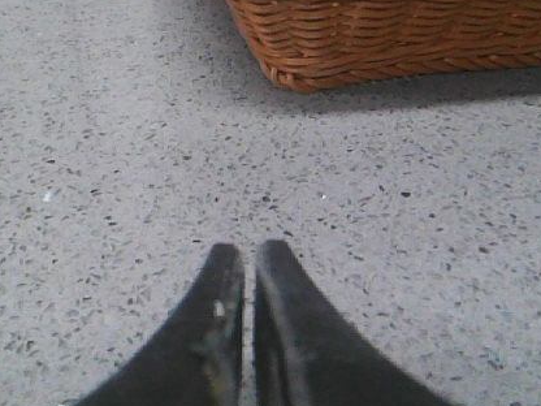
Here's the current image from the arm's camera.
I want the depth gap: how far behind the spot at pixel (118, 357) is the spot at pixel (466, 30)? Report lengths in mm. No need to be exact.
77
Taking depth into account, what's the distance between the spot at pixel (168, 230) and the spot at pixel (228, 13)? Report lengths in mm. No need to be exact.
152
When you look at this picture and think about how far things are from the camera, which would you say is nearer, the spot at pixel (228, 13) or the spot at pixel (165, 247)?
spot at pixel (165, 247)
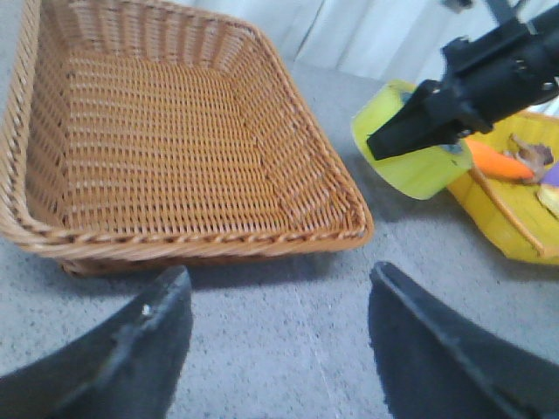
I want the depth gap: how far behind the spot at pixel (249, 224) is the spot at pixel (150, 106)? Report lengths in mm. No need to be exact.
62
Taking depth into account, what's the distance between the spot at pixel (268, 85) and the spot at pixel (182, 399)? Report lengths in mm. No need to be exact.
313
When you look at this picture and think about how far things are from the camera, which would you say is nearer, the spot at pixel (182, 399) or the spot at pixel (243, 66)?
spot at pixel (182, 399)
